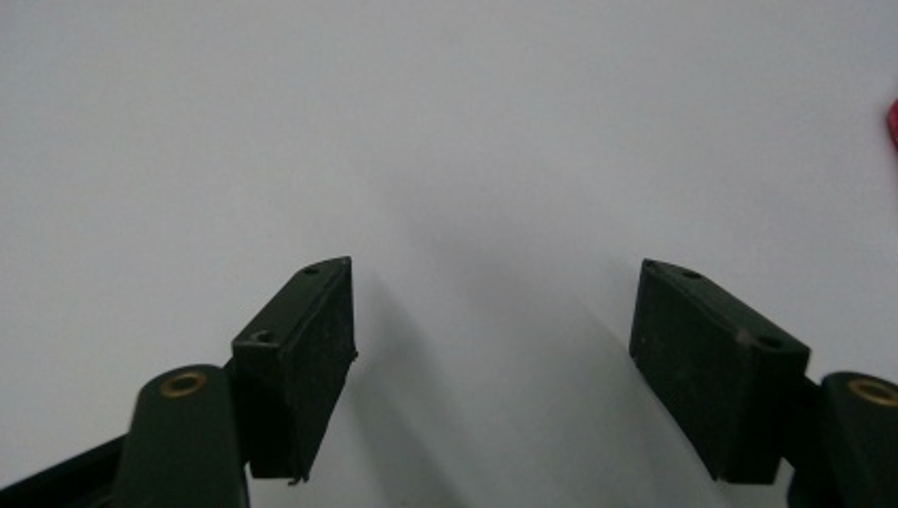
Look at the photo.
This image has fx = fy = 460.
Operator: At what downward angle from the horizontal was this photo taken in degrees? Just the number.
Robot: 60
